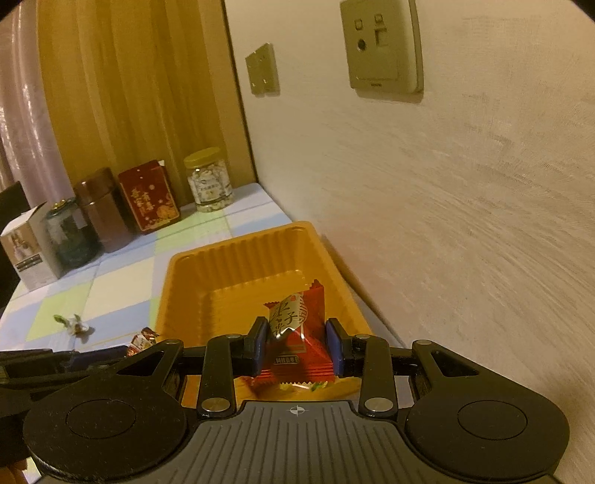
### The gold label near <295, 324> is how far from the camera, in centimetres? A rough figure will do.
approximately 12 centimetres

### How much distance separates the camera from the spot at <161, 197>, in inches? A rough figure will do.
approximately 23 inches

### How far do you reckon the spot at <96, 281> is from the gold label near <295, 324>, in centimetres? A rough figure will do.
approximately 57 centimetres

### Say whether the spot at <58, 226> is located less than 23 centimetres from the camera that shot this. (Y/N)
N

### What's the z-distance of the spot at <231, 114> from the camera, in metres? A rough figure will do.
approximately 0.63 metres

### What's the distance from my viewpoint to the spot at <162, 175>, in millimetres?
approximately 563 millimetres

